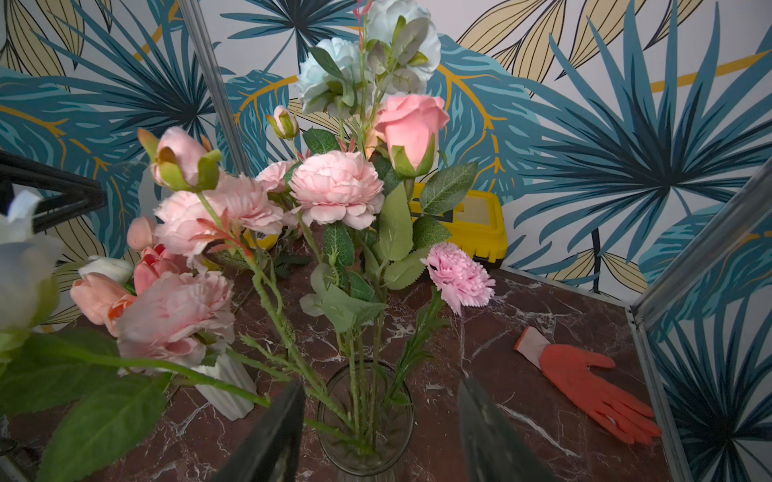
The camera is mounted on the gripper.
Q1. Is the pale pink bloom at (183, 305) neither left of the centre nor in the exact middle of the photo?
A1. No

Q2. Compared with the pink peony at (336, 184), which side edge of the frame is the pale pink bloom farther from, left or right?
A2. Right

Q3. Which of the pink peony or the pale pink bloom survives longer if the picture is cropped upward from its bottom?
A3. The pink peony

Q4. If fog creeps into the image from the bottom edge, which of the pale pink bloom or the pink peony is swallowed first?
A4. The pale pink bloom

